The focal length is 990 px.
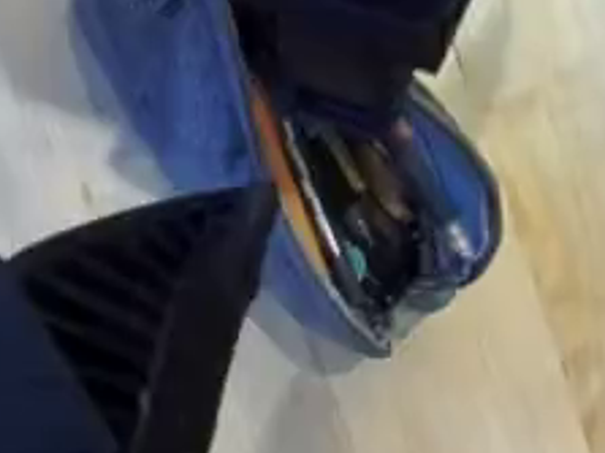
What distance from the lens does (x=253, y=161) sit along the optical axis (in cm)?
43.5

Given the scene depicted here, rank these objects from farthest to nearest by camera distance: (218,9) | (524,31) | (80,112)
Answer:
(524,31) → (80,112) → (218,9)

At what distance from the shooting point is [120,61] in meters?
0.464

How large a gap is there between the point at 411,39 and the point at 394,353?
27.2 cm

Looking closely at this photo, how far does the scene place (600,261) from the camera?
0.568m

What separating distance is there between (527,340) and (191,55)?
24.7 centimetres

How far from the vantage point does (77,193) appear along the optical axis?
47.2 centimetres

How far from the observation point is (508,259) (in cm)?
54.7

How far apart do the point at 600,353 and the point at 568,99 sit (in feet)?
0.494

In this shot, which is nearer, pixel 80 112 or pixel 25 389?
pixel 25 389

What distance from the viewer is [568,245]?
56.0 cm

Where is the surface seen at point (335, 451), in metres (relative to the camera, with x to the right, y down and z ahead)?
(0.017, 0.108, 0.500)

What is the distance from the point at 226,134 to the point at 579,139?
239 millimetres

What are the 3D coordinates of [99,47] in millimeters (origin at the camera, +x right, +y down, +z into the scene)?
(-92, -83, 475)

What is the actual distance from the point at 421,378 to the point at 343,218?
9.9 cm

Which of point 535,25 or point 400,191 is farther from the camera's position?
point 535,25

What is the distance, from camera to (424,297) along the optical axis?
48.8 cm

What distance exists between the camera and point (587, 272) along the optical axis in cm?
56.4

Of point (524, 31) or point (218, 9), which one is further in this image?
point (524, 31)

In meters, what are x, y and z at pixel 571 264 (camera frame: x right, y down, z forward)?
(0.153, 0.023, 0.560)

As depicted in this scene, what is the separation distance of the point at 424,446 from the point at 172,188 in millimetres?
181

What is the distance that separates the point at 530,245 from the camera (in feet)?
1.809

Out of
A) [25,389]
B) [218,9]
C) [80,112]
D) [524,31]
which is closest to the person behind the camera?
[25,389]
